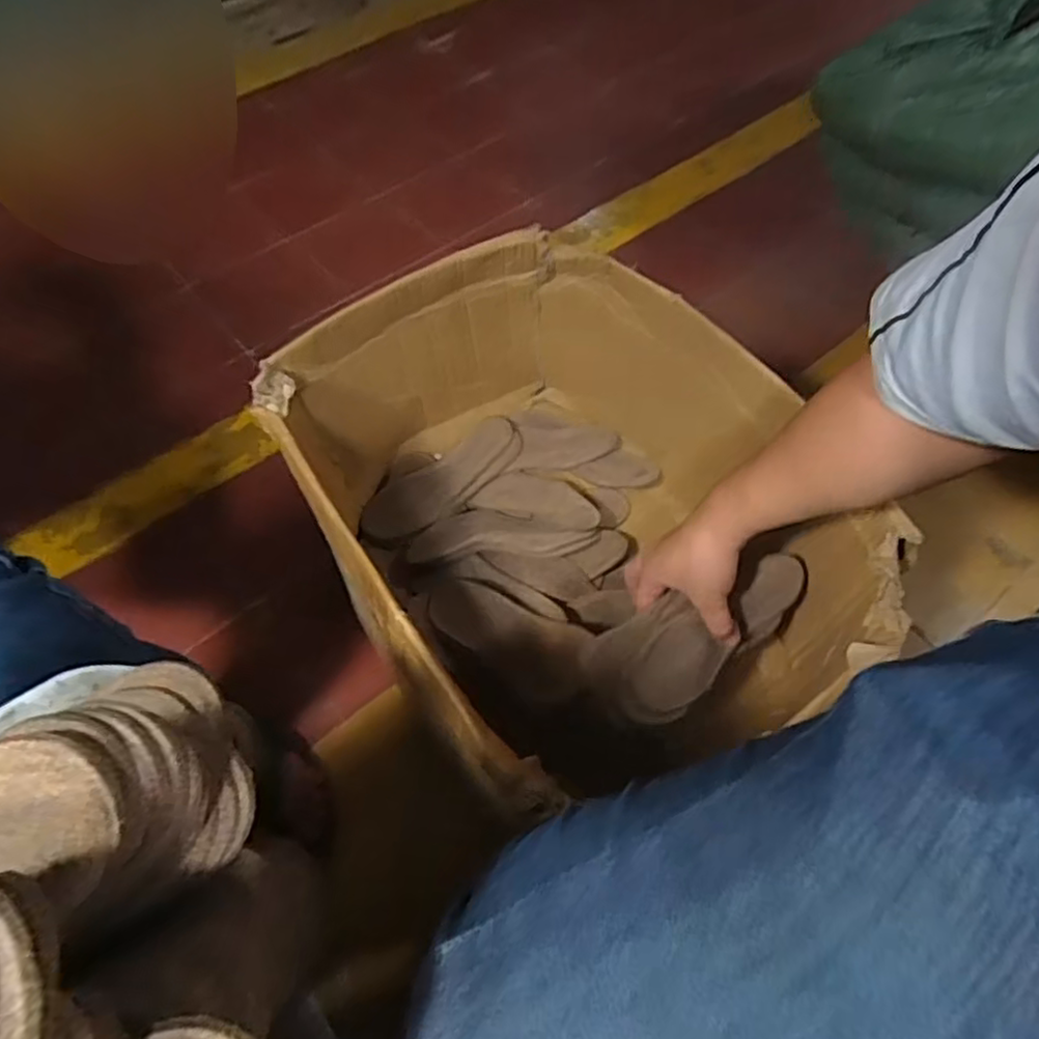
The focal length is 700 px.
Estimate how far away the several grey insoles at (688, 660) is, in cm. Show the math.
Endpoints: (598, 703), (805, 573)
Actual span ≈ 24.7 cm
Span in the image = sqrt((805 - 598)^2 + (703 - 573)^2) = 244 px
Depth = focal length * actual span / span in the image = 700 * 24.7 / 244 = 70.9 cm
